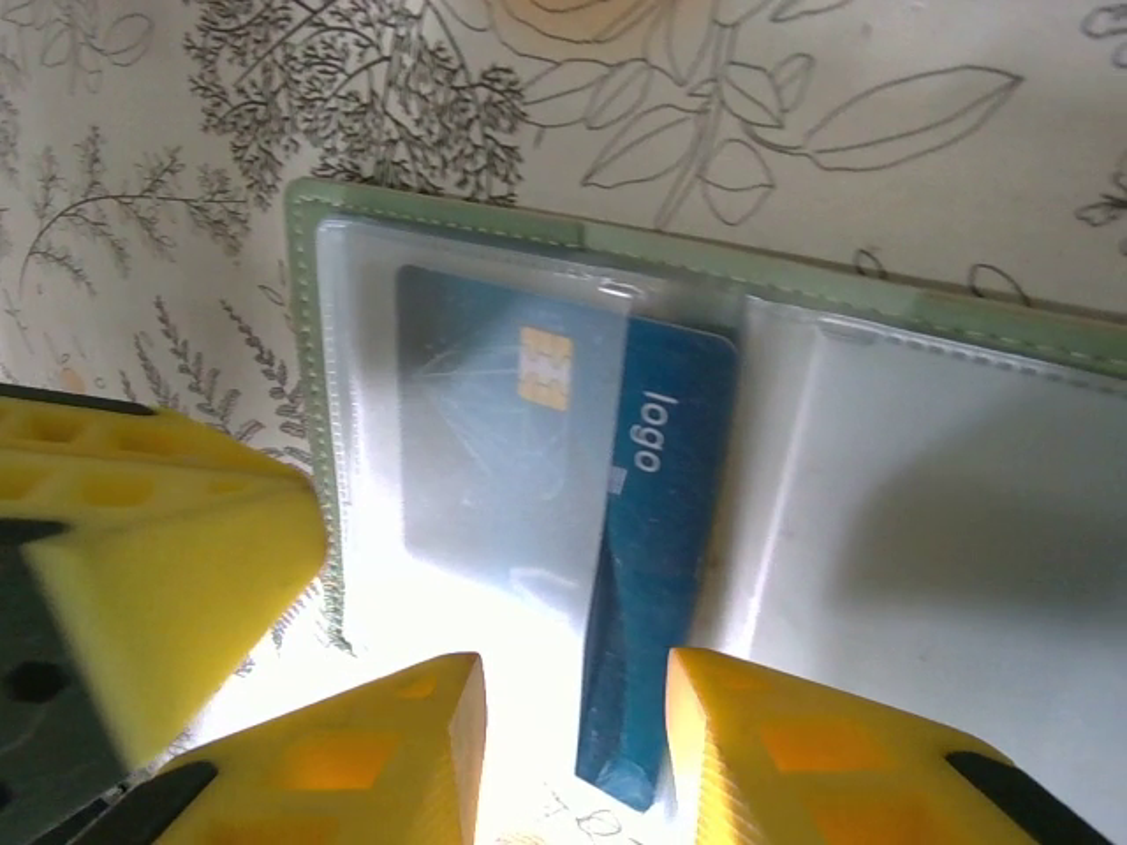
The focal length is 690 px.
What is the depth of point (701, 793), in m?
0.07
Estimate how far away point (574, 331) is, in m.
0.10
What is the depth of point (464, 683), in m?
0.08
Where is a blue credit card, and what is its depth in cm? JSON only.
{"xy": [678, 370], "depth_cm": 8.9}
